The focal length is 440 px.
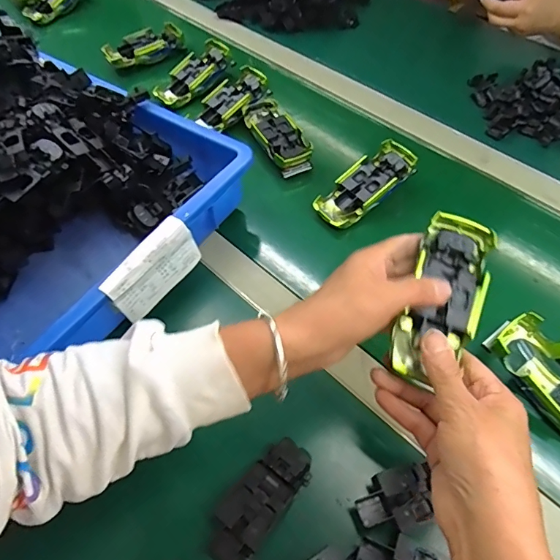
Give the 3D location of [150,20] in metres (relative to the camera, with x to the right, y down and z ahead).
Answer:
(-0.285, -0.572, 0.964)

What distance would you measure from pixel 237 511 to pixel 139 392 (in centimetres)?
14.6

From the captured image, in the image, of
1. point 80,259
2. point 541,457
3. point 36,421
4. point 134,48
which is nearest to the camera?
point 36,421

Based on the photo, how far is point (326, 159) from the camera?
24.71 inches

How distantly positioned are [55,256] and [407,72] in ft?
2.428

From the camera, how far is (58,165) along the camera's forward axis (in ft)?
1.506

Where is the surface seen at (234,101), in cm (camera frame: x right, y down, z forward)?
(-6.6, -25.9, 63.6)

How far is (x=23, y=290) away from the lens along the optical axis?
48.6 centimetres

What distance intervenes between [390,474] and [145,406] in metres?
0.200

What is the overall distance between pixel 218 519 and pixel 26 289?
0.325 m

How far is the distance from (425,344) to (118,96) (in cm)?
45.8

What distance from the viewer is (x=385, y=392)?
324mm

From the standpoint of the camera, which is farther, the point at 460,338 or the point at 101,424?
the point at 460,338

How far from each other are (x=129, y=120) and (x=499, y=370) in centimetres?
50.8

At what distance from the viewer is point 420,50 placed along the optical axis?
0.844 meters

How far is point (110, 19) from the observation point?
0.925m

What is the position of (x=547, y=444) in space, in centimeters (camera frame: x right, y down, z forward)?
(23.8, 14.6, 38.7)

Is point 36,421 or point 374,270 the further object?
point 374,270

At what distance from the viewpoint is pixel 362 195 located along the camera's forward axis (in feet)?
1.717

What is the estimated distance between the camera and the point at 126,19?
93.9 centimetres

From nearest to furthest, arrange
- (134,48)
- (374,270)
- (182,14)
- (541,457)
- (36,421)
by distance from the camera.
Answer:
(36,421), (374,270), (541,457), (134,48), (182,14)

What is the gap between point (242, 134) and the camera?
0.631 meters
